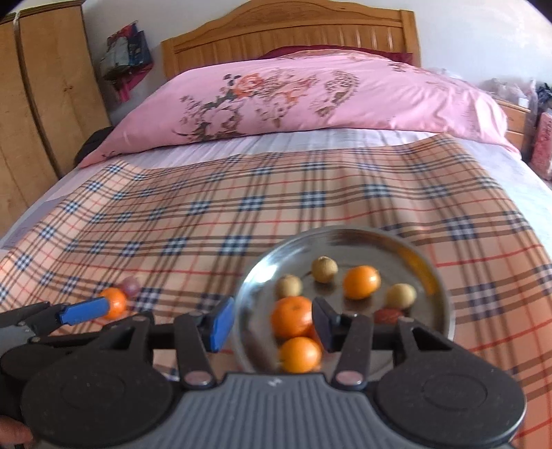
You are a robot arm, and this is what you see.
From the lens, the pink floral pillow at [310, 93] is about 26.3 inches away.
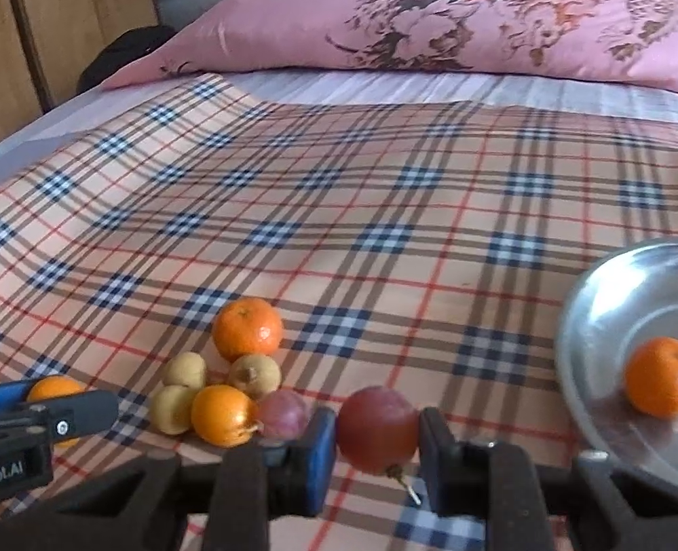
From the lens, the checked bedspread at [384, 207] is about 16.6 inches away.
